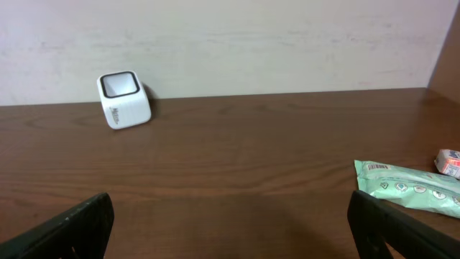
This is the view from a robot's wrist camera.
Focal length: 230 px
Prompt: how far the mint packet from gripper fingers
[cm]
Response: 30.9 cm

